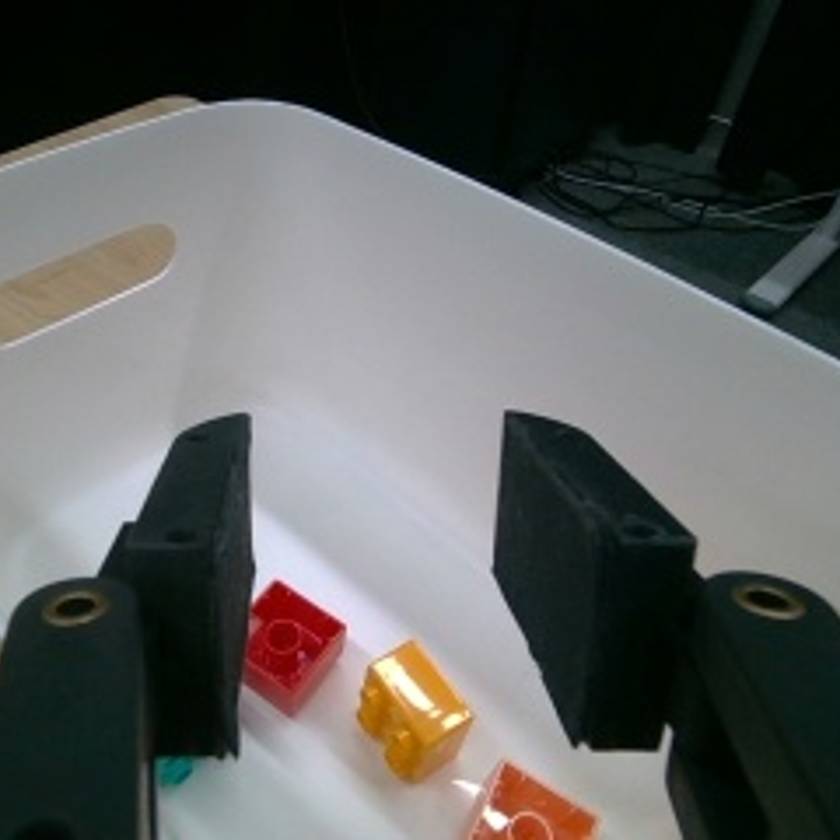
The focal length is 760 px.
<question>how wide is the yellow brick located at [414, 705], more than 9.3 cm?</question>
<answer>no</answer>
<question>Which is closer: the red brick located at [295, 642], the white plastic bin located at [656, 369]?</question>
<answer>the white plastic bin</answer>
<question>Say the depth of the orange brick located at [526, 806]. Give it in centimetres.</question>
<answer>about 22.6 cm</answer>
